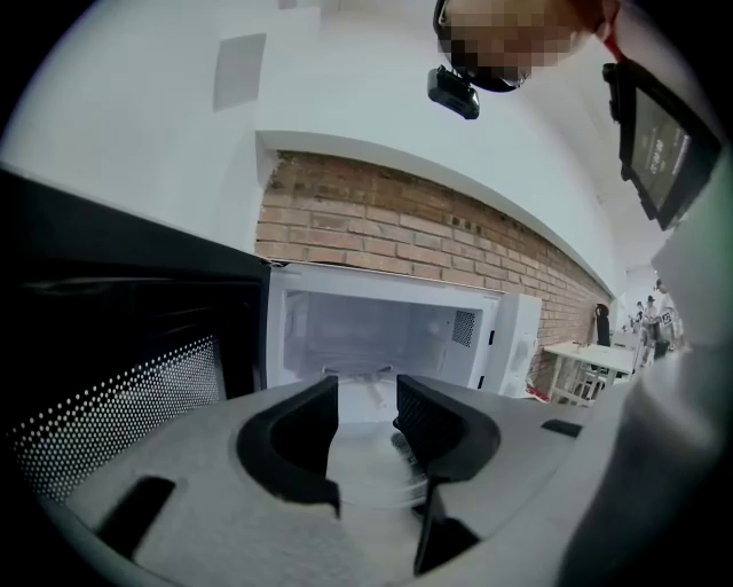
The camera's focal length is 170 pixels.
Order the point at (328, 200) and the point at (388, 408) by distance to the camera: which is closest?
(A) the point at (328, 200) (B) the point at (388, 408)
(B)
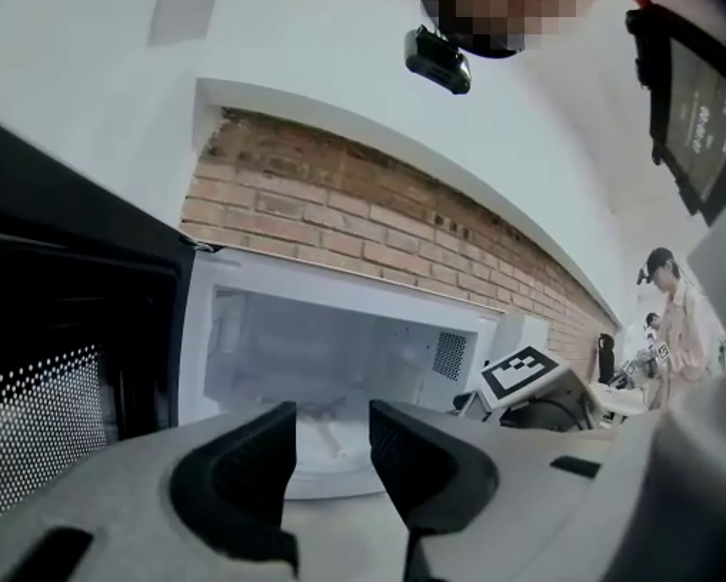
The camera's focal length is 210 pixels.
Order the point at (456, 325) and the point at (285, 283) by distance to the camera: which is closest?
(A) the point at (285, 283) (B) the point at (456, 325)
(A)
